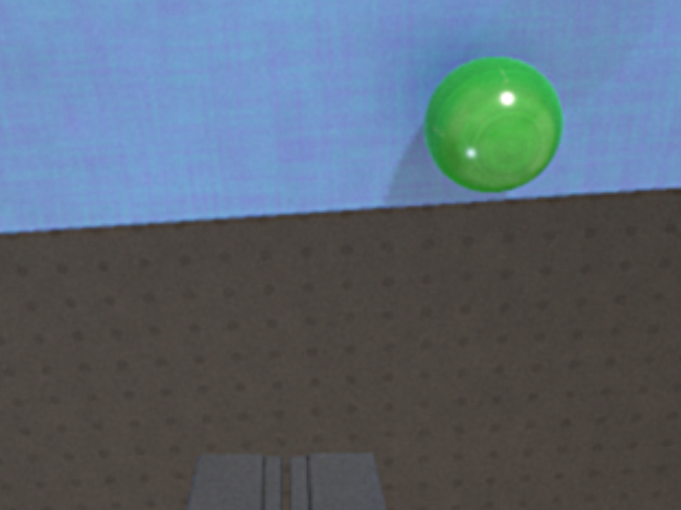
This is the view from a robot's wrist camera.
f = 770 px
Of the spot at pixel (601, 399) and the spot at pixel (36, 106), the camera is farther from the spot at pixel (601, 399).
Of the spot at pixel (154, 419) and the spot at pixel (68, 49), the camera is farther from the spot at pixel (154, 419).
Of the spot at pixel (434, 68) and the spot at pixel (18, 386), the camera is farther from the spot at pixel (18, 386).
